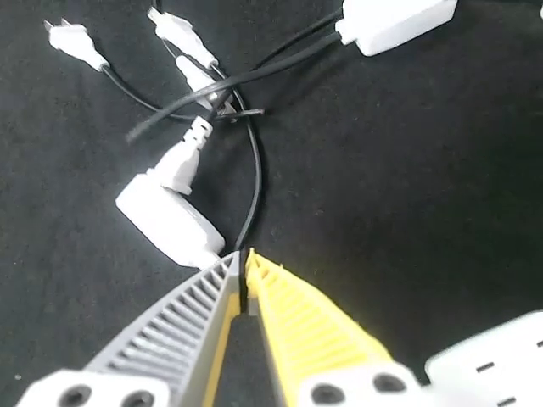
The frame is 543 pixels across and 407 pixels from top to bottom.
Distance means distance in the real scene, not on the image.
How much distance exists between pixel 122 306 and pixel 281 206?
98 millimetres

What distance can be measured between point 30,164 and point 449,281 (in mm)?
249

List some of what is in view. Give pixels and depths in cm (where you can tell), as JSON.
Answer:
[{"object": "black cable", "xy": [257, 178]}, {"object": "white adapter block", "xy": [170, 224], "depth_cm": 17.7}]

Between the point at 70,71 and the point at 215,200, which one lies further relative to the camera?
the point at 70,71

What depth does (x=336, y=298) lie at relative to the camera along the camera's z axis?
17.4 cm

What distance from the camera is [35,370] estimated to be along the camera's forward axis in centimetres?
20.5

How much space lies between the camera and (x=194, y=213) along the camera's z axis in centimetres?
19.0

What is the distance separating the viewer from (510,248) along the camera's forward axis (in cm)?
16.1

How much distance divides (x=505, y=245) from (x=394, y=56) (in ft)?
0.348

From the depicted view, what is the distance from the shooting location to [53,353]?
0.672 feet

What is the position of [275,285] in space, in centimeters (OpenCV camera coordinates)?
(0.4, 2.5, 10.9)

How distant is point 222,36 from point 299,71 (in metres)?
0.057

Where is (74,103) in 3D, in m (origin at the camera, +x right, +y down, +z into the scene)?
(-0.122, -0.062, 0.252)

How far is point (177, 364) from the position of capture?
0.260 feet

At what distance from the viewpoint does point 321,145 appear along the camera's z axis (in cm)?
19.7

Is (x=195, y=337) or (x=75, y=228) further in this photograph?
(x=75, y=228)

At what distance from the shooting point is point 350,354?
8.2 cm

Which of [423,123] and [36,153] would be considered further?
[36,153]
